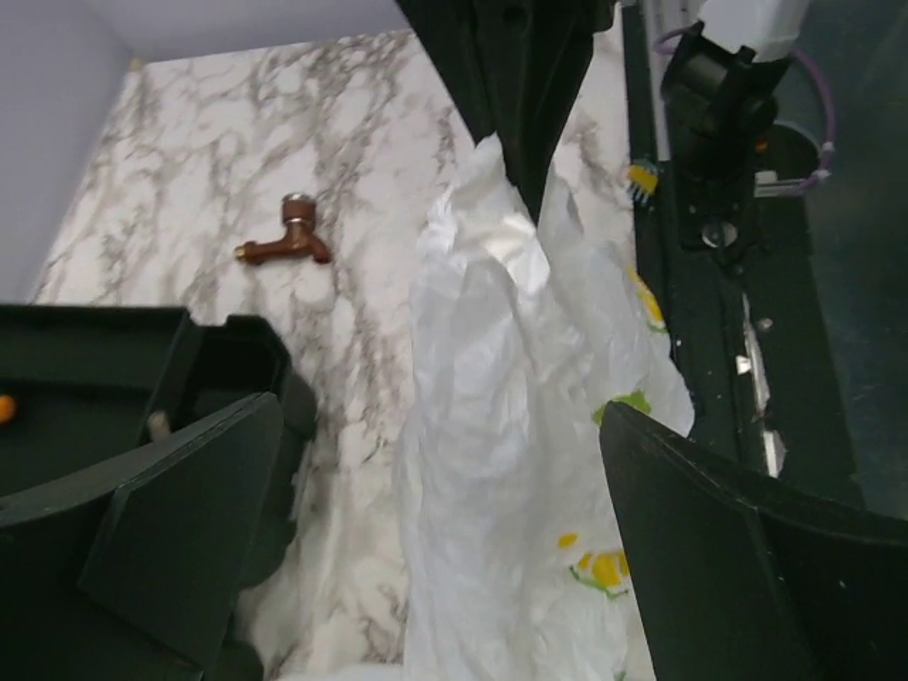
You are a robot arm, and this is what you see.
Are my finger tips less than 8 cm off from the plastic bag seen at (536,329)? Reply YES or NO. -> YES
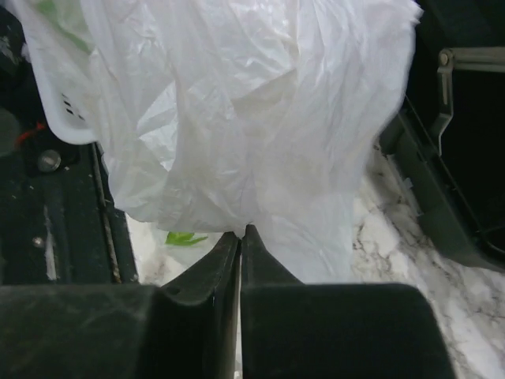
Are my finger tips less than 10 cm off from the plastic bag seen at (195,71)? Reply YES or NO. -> YES
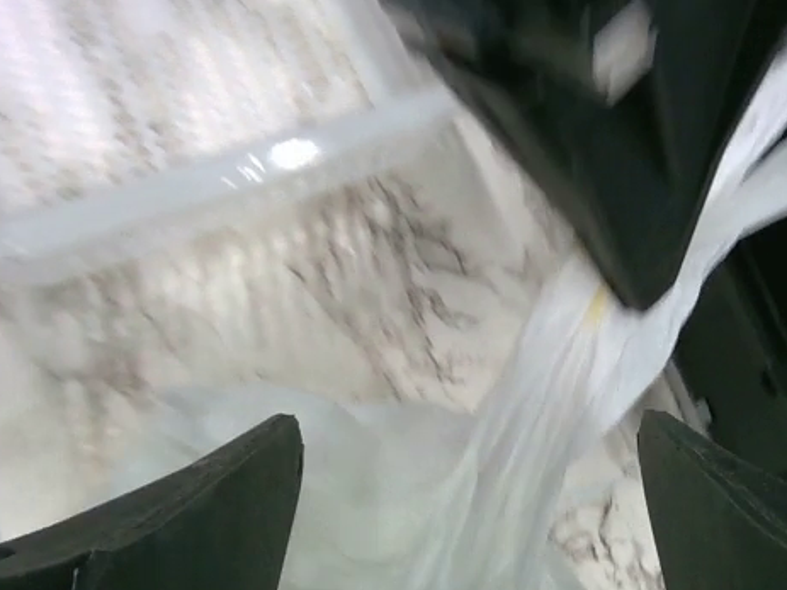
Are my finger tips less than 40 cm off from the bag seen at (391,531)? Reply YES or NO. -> YES
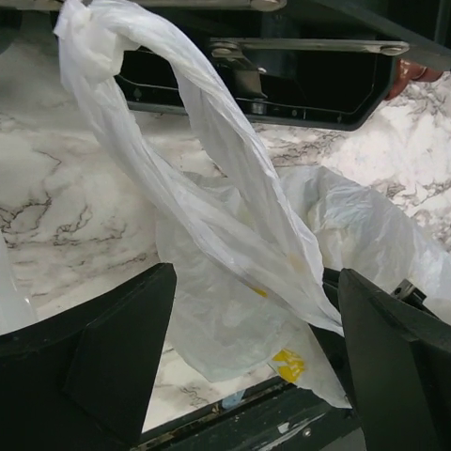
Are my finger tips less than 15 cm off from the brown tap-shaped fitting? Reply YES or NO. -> NO
